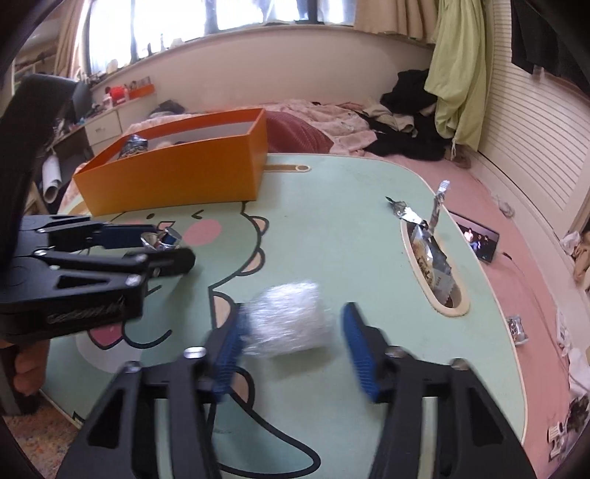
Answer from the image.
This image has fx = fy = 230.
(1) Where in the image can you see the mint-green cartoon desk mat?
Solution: <350, 228>
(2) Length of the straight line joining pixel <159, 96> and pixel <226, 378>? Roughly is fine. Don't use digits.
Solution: one thousand eight hundred six millimetres
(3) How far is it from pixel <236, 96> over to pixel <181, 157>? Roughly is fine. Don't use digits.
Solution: one thousand three hundred sixty-eight millimetres
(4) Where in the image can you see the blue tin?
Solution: not in this picture
